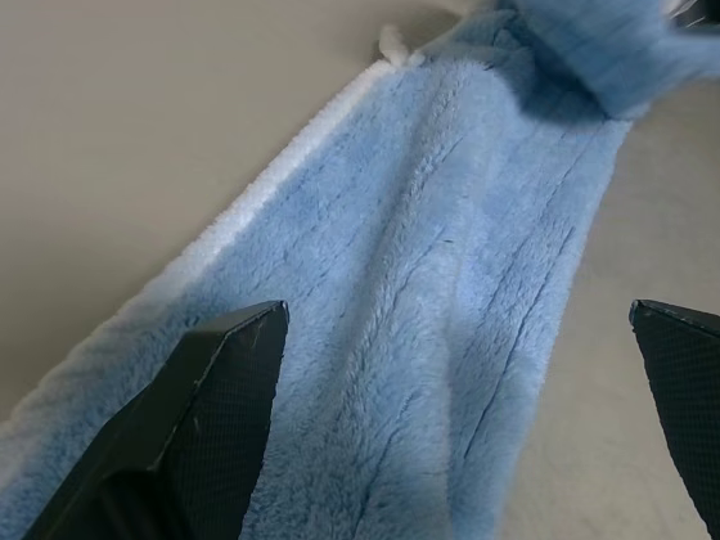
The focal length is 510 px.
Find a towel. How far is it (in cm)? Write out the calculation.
Position in the image: (418, 224)
Edge pixels: (255, 181), (517, 454)
Size in the image = √((517 − 255)² + (454 − 181)²) = 378 px
True size ≈ 10.6 cm
Distance from the camera = focal length × true size ÷ size in the image = 510 × 10.6 ÷ 378 = 14.3 cm
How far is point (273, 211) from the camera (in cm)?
14.7
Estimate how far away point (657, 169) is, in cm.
24.1
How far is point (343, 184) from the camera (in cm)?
16.1
